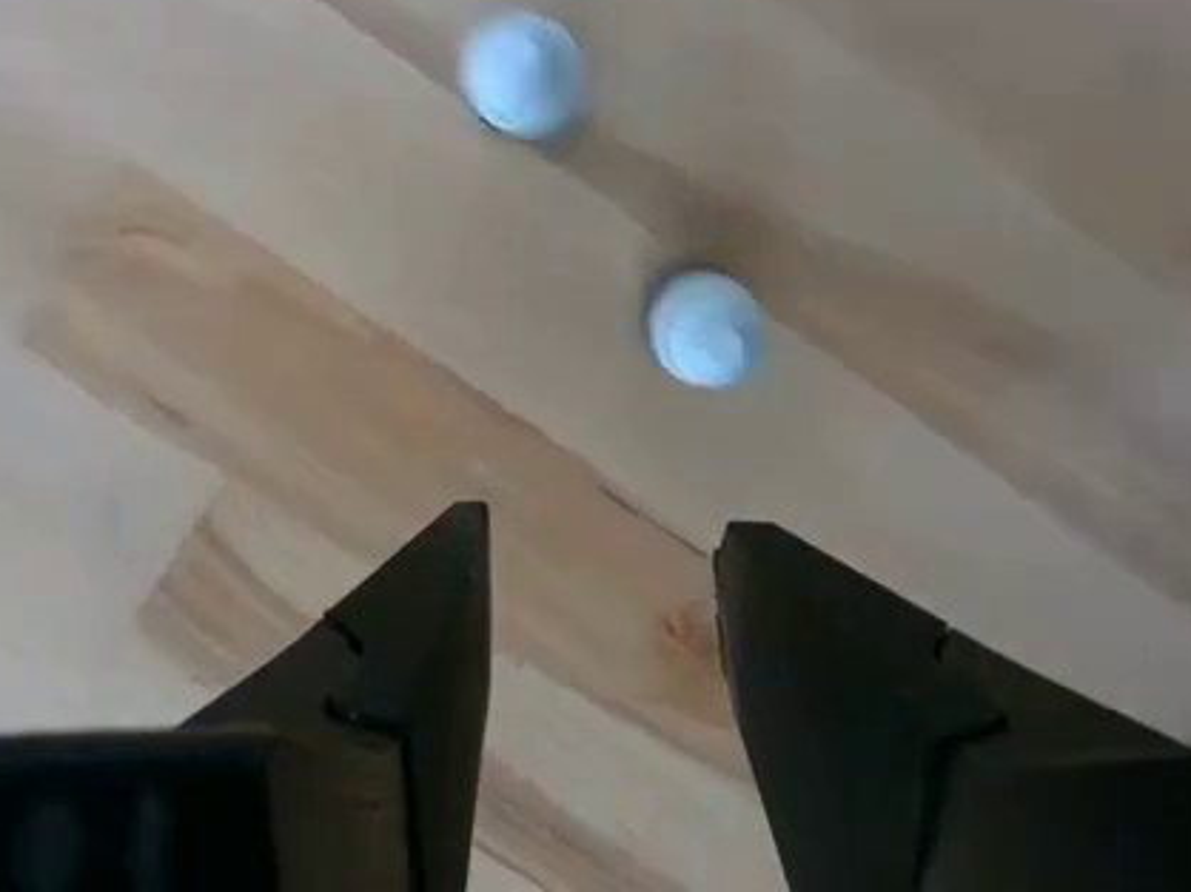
Jaw opening for the white cap at <705, 323>? Give it in inches. Digits only.
0.7
How far is the white cap at <705, 323> from me, looking through this camera? Give it in inches. Digits only.
5.4
